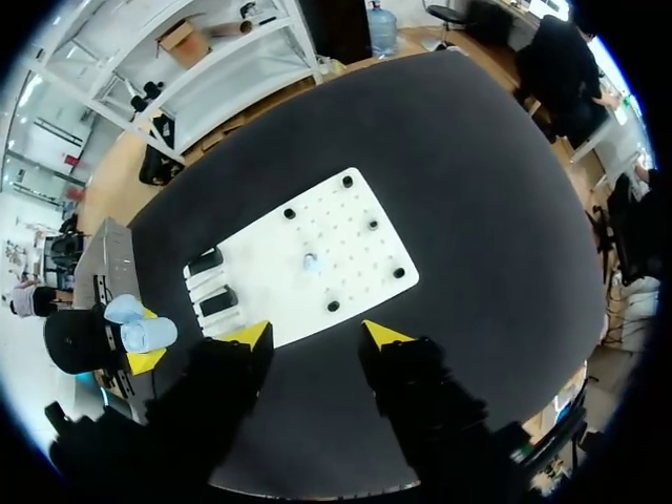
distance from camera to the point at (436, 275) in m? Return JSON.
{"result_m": 0.230}
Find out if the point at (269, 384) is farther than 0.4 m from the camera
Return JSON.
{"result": false}
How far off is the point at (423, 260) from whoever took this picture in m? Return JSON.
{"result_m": 0.236}
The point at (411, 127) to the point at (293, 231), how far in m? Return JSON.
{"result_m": 0.220}
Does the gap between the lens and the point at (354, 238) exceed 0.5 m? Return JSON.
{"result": false}
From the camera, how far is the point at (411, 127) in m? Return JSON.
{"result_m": 0.265}
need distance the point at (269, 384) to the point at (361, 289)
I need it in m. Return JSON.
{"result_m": 0.179}
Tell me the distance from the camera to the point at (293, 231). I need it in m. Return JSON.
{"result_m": 0.269}
